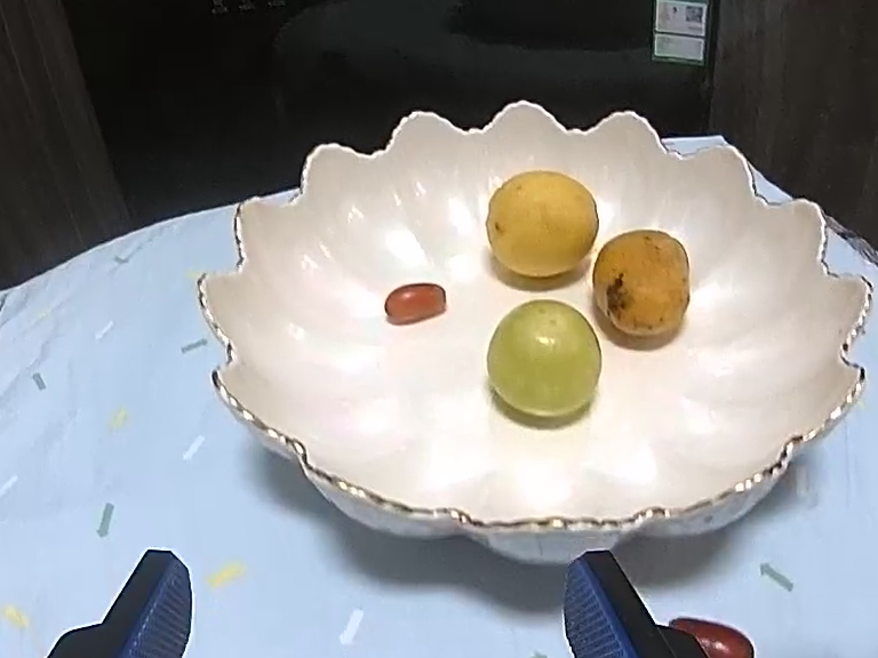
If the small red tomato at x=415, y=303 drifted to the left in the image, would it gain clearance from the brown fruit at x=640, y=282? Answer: yes
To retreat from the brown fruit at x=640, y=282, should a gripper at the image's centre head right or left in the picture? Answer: left
